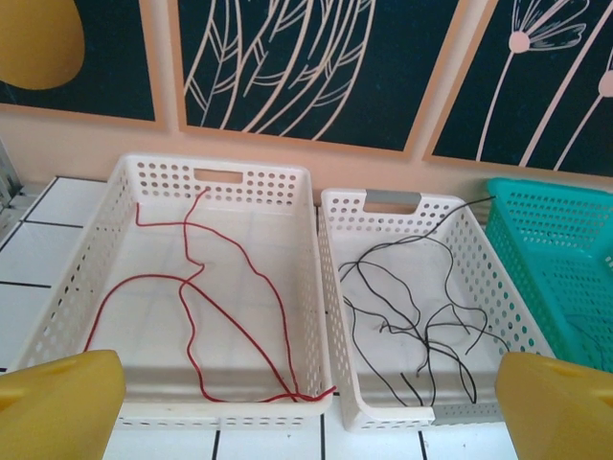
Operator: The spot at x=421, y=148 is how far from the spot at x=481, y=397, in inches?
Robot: 13.0 inches
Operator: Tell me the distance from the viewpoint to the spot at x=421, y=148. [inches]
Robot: 21.4 inches
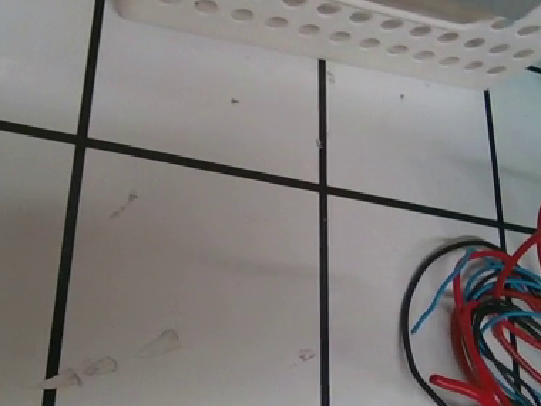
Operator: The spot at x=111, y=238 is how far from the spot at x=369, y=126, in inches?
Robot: 5.1 inches
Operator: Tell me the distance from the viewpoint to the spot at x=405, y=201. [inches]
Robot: 10.1 inches
